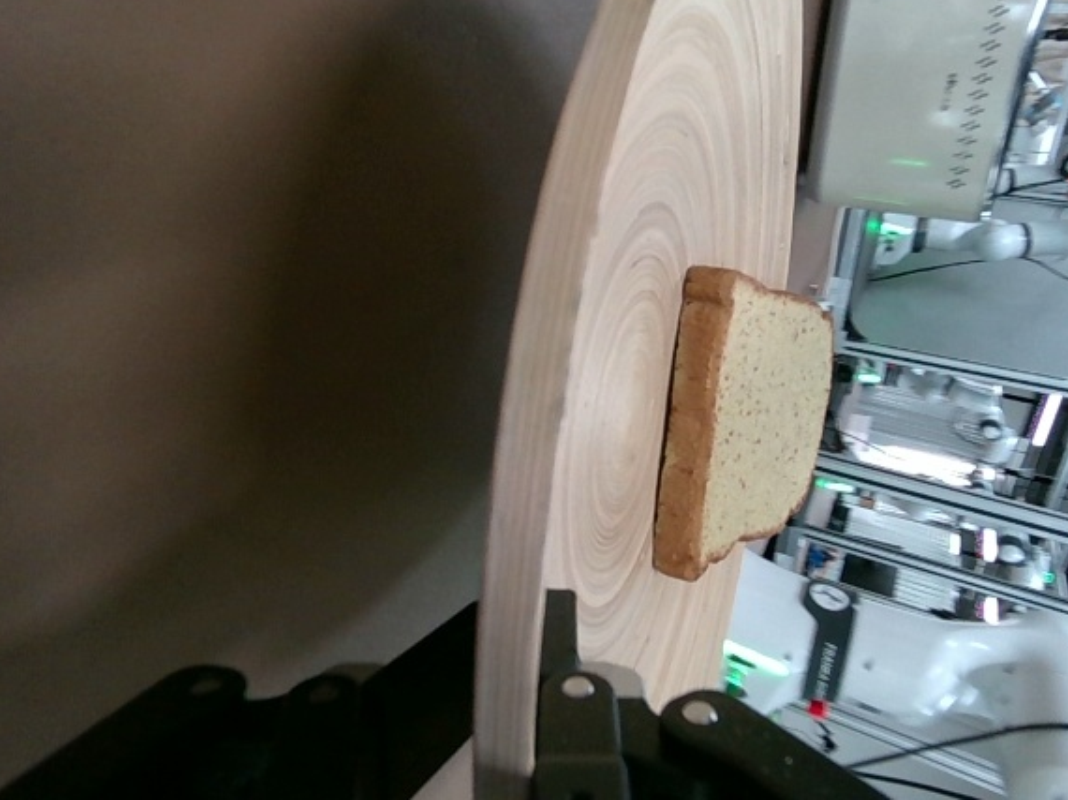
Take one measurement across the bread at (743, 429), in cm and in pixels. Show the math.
True size ≈ 9.7 cm
Edges: (727, 555), (763, 285)
Size in pixels = √((763 - 727)² + (555 - 285)²) = 272 px
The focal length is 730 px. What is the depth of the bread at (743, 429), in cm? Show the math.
Distance = focal length × true size / size in pixels = 730 × 9.7 / 272 = 26.0 cm
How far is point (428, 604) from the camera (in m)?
0.24
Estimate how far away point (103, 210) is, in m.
0.12
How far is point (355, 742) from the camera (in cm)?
9.6
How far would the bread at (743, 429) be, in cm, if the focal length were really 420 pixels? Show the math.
Distance = focal length × true size / size in pixels = 420 × 9.7 / 272 = 15.0 cm
